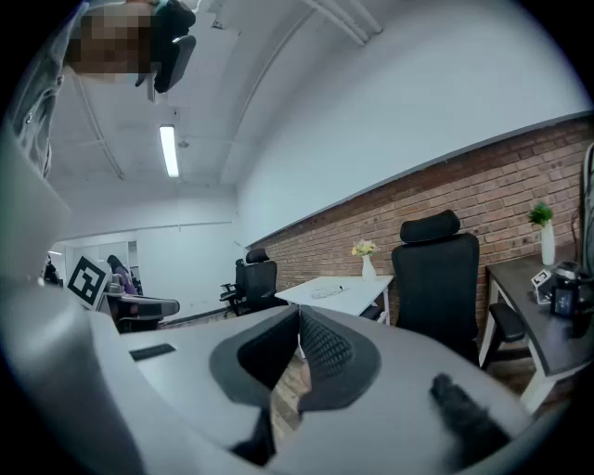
Give me the range from the camera to the surface at <219, 285>. In feet, please. Answer: 10 ft
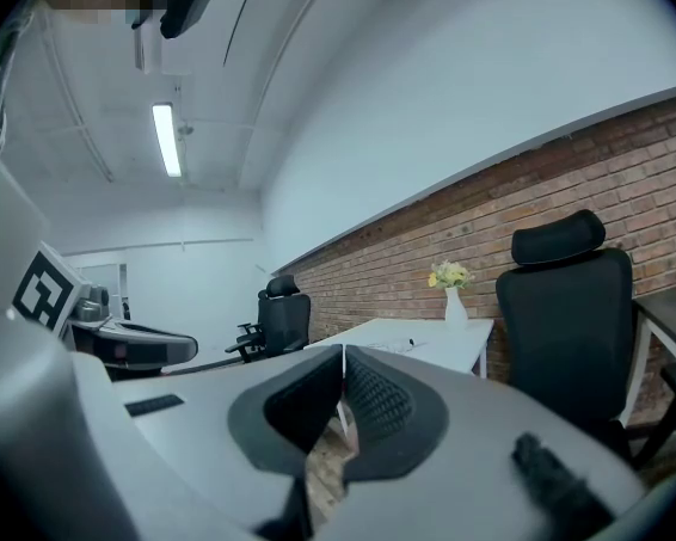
Give me the range from the camera to the surface at <210, 332>. In feet, please. Answer: 9 ft
